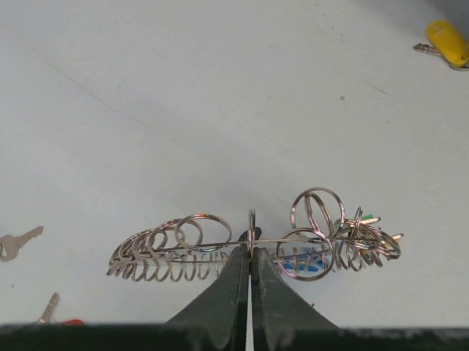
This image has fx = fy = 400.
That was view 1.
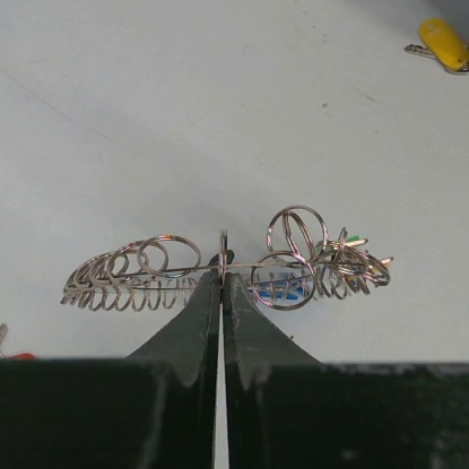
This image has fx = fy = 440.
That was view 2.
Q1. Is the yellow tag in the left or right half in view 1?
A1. right

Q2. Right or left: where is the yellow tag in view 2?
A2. right

